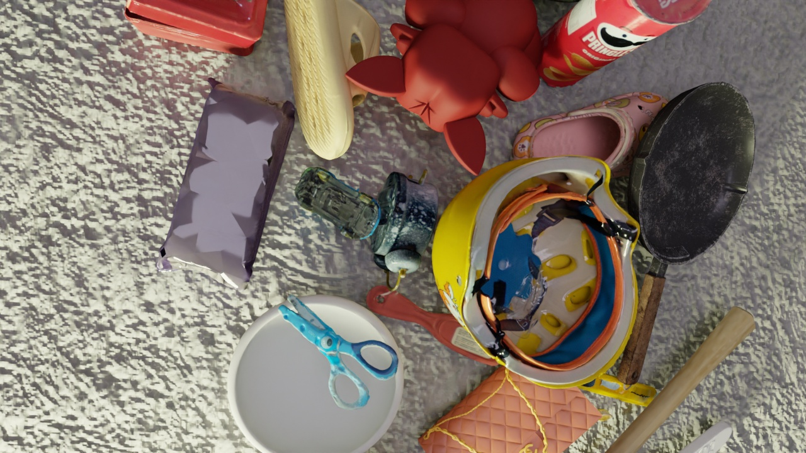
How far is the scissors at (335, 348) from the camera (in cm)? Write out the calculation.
Edge pixels: (279, 306), (369, 397)
Real size parallel to the image plane ≈ 12.7 cm
Apparent size = √((369 − 279)² + (397 − 306)²) = 128 px
Focal length ≈ 580 px
Depth = focal length × real size / apparent size = 580 × 12.7 / 128 = 57.5 cm
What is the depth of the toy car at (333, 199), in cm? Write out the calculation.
Edge pixels: (298, 181), (376, 228)
Real size parallel to the image plane ≈ 9.6 cm
Apparent size = √((376 − 298)² + (228 − 181)²) = 91 px
Depth = focal length × real size / apparent size = 580 × 9.6 / 91 = 61.2 cm
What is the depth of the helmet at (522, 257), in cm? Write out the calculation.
Edge pixels: (549, 157), (550, 387)
Real size parallel to the image plane ≈ 24.1 cm
Apparent size = √((550 − 549)² + (387 − 157)²) = 230 px
Depth = focal length × real size / apparent size = 580 × 24.1 / 230 = 60.8 cm
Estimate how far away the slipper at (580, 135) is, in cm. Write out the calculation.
Edge pixels: (512, 149), (667, 103)
Real size parallel to the image plane ≈ 17.8 cm
Apparent size = √((667 − 512)² + (149 − 103)²) = 162 px
Depth = focal length × real size / apparent size = 580 × 17.8 / 162 = 63.7 cm
